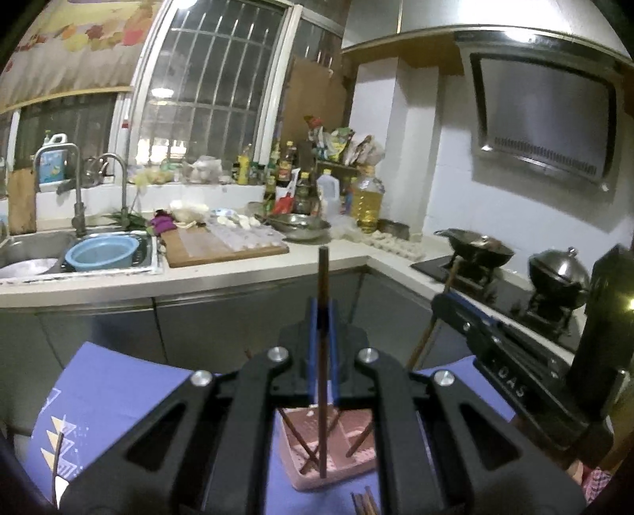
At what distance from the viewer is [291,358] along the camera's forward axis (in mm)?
79

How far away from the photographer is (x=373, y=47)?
929 millimetres

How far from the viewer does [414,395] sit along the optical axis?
66mm

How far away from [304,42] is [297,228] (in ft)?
4.113

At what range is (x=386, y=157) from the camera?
1.172m

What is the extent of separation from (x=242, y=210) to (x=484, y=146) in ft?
3.683

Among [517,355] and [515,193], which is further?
[515,193]

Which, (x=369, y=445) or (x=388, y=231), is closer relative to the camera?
(x=369, y=445)

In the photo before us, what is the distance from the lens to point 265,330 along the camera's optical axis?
737 mm

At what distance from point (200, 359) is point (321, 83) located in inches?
58.24

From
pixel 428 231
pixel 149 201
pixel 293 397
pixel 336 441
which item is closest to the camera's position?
pixel 293 397

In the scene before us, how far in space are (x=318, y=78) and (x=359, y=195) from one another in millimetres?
786

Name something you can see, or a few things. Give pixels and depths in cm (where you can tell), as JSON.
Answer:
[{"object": "cutting board", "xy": [221, 246], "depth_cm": 70.0}, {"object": "oil jug", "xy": [366, 202], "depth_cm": 109.3}, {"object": "wok", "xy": [480, 246], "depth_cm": 72.1}, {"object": "lidded pot", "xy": [558, 277]}, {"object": "dark wooden chopstick", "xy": [322, 285]}, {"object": "blue patterned tablecloth", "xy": [103, 396]}]

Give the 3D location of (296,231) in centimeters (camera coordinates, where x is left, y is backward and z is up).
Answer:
(9.0, -91.1, 7.4)

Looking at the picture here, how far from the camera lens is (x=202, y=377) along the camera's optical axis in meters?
0.063

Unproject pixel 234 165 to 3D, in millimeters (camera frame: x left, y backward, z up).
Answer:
(409, -1062, 405)

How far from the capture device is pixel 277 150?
3.873 ft

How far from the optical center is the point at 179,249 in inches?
24.53
